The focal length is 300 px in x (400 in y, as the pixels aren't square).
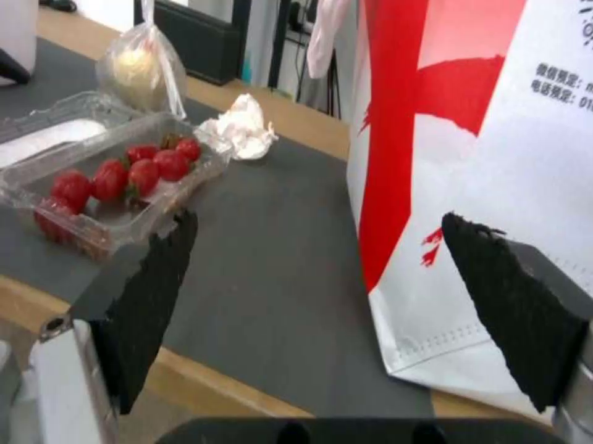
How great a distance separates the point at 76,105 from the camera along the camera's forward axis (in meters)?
0.40

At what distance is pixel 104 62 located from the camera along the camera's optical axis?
39.8 cm

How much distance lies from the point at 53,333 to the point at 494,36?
21.0 cm

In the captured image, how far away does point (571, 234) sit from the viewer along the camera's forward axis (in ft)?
0.55

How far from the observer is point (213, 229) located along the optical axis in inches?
11.76

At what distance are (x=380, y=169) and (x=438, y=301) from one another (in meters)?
0.08

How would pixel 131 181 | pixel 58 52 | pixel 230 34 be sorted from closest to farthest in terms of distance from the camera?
pixel 131 181
pixel 58 52
pixel 230 34

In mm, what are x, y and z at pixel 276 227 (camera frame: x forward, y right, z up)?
(333, -23, -6)

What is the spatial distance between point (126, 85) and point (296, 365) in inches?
14.50

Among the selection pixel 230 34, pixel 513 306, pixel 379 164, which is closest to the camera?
pixel 513 306

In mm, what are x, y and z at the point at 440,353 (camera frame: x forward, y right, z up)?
(205, 99, -69)

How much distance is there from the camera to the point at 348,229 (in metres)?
0.38

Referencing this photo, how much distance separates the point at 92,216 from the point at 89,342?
22.4 centimetres

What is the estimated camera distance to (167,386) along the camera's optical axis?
7.53 inches

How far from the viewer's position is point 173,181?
30.9cm

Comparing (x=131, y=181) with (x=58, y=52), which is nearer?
(x=131, y=181)

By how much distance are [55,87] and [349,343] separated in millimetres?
475

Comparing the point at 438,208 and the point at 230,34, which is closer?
the point at 438,208

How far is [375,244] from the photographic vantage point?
0.24 meters

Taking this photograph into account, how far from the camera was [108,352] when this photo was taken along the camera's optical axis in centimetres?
7.3

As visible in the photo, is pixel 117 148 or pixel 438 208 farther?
pixel 117 148

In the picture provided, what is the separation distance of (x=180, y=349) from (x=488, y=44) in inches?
9.17

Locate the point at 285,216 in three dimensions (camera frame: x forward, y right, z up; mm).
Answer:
(355, -14, 4)
